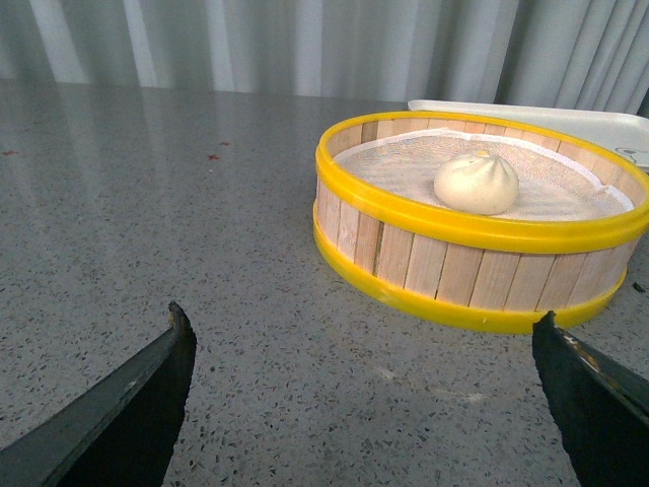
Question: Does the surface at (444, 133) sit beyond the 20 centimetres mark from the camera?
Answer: yep

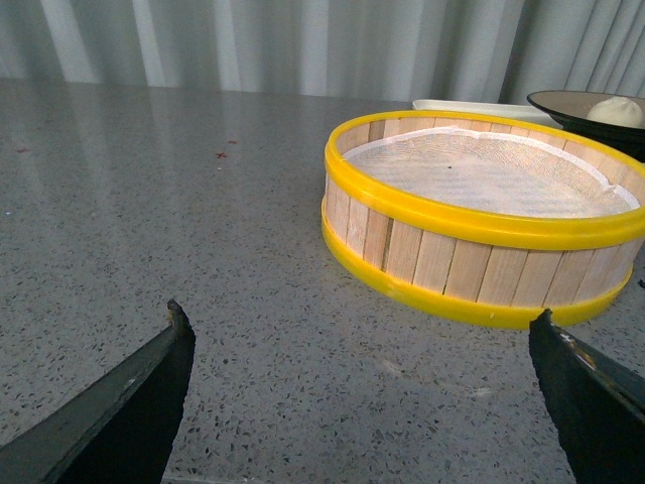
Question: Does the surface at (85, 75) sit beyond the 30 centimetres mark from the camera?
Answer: yep

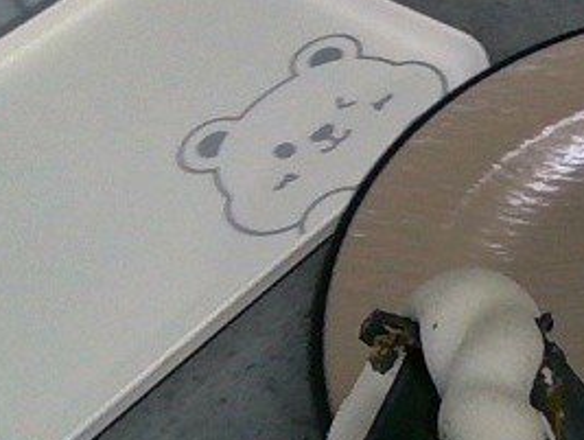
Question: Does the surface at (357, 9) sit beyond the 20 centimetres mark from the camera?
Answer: yep

